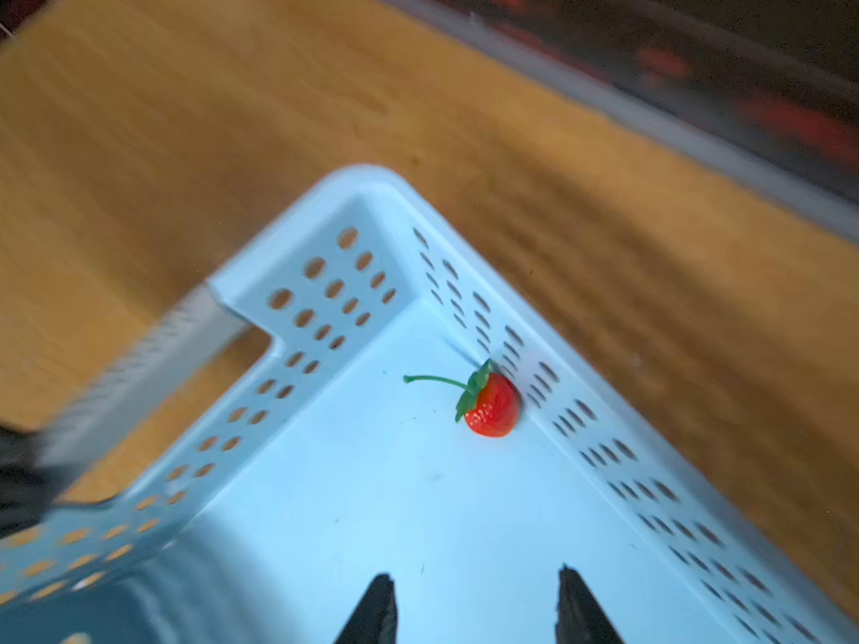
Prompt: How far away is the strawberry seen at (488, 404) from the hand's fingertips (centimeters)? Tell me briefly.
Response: Something like 10.4 centimeters.

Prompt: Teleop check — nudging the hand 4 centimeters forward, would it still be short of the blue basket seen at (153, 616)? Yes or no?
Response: yes

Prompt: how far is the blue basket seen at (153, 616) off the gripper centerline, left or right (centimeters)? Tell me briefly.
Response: 14.1 centimeters left, approximately.

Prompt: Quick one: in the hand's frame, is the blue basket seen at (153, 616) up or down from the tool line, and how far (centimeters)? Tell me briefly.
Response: 10.3 centimeters down.

